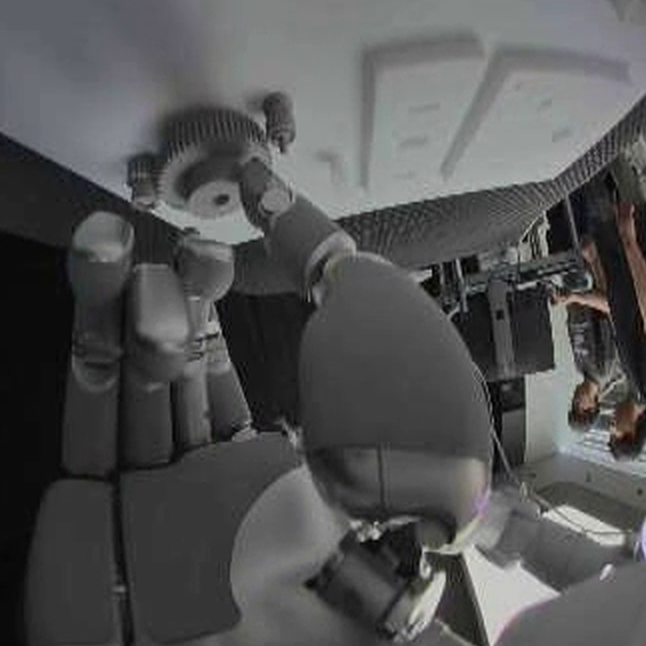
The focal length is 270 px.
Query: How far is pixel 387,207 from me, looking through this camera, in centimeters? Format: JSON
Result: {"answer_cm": 25.4}
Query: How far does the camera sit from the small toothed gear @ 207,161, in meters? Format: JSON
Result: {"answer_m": 0.102}
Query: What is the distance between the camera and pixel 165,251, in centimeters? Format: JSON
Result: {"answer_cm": 24.9}
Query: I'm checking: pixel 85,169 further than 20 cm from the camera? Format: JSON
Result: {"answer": false}
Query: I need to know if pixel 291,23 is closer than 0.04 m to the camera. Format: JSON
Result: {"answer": false}
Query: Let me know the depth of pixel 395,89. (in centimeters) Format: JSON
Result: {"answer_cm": 9.8}
